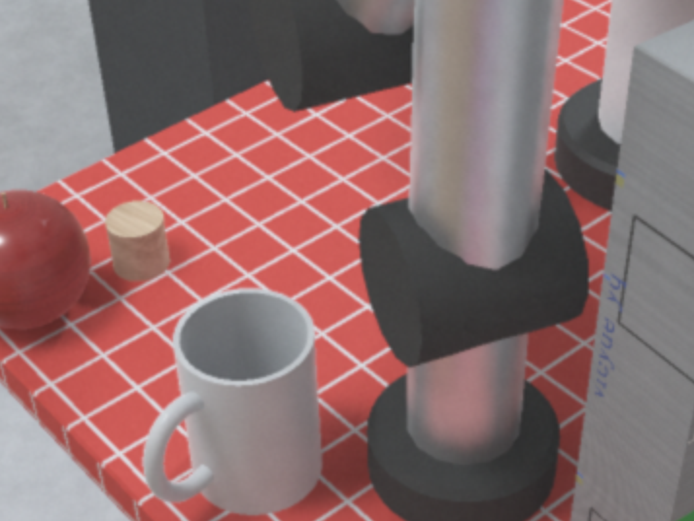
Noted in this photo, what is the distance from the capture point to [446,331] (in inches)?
23.30

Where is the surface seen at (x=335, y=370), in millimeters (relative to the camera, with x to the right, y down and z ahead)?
(-7, 62, 775)

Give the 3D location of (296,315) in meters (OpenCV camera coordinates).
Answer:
(-0.025, 0.028, 0.679)

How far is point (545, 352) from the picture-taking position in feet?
2.563

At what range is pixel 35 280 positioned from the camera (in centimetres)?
76.2

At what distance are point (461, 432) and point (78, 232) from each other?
266mm

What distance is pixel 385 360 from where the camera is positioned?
78.0 cm

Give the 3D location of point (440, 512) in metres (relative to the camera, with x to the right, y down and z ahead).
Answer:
(0.046, 0.123, 0.667)

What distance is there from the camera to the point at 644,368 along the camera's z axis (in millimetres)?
561

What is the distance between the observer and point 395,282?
0.604m

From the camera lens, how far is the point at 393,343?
631 mm

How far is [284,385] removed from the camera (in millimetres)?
644

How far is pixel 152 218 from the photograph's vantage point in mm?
829
